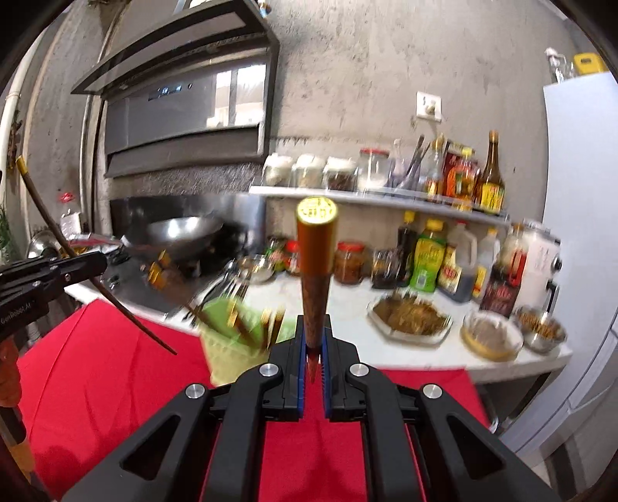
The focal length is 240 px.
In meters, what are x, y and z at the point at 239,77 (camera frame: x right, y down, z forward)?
(-0.240, -0.621, 0.584)

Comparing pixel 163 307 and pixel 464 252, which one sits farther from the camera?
pixel 464 252

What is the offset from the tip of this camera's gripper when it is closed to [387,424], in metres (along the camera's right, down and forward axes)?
(0.018, 0.004, -0.082)

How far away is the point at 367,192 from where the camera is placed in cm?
61.6

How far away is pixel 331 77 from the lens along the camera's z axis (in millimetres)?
602

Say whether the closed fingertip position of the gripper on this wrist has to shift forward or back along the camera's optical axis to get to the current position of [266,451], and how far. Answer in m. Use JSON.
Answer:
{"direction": "forward", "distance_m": 0.116}

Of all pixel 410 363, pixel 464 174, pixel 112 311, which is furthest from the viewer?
pixel 464 174

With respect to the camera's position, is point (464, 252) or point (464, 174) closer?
point (464, 174)

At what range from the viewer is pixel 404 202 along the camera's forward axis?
594 mm

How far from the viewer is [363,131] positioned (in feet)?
2.160

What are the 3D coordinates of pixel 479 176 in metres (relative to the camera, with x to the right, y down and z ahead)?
(0.516, -0.269, 0.561)

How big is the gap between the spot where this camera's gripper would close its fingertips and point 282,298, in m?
0.540

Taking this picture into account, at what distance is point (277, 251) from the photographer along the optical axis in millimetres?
779

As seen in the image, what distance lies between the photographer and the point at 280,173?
660 millimetres

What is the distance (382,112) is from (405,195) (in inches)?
11.70

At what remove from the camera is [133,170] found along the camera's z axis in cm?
78.5

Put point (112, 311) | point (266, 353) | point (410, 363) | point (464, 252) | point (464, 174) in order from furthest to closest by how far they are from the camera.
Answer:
point (464, 252) → point (464, 174) → point (112, 311) → point (410, 363) → point (266, 353)

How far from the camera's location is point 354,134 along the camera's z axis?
666 mm

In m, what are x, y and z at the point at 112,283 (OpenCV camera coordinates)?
(-0.647, 0.062, 0.572)

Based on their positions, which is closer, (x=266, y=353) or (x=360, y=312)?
(x=266, y=353)

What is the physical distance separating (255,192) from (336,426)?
604mm

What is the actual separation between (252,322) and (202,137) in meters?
0.715

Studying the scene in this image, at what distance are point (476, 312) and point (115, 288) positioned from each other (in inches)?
42.62

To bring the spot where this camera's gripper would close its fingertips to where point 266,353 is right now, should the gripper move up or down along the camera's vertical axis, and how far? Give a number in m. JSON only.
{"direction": "down", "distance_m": 0.070}

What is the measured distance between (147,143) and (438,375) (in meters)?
1.220

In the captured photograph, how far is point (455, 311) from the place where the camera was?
0.620 meters

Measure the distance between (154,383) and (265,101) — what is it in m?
0.791
